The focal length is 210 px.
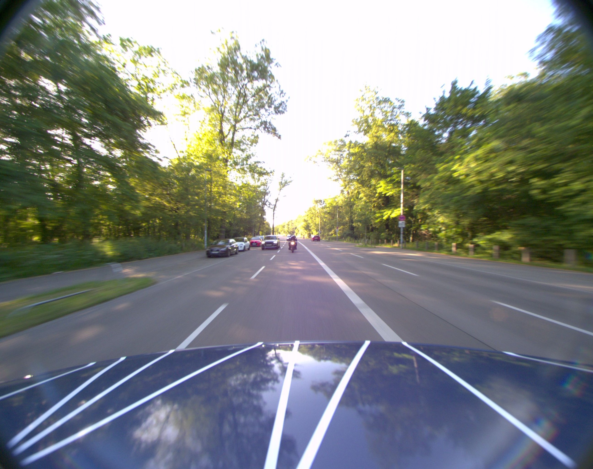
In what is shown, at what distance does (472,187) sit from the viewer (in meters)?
12.2

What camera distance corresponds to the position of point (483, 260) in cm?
1282

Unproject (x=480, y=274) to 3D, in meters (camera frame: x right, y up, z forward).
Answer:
(7.18, -1.46, 8.17)

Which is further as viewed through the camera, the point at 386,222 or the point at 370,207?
the point at 386,222

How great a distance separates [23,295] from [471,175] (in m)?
19.6

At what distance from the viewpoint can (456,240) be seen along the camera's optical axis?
16.1 meters

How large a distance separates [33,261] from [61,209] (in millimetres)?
2604

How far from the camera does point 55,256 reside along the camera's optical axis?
912 cm

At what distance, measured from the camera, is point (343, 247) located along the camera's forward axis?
23.7 m

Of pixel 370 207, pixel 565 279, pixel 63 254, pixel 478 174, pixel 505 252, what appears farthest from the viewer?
pixel 370 207

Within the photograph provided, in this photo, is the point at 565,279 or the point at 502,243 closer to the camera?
the point at 565,279

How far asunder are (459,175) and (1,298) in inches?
817

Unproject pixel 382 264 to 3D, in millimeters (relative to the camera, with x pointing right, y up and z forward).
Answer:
(4368, -1448, 10777)

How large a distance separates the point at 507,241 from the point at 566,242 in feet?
12.9

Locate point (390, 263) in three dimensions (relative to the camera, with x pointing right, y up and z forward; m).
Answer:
(4.98, -1.45, 11.20)

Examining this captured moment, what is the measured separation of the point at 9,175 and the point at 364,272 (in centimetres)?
1361

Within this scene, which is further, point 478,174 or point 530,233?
point 478,174

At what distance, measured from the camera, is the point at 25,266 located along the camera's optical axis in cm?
799

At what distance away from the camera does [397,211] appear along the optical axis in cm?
2497

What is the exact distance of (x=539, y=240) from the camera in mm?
10100

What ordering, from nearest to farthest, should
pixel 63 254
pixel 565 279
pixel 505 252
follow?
pixel 565 279, pixel 63 254, pixel 505 252

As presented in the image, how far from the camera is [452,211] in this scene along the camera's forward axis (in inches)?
475

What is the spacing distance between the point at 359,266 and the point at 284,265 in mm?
4042
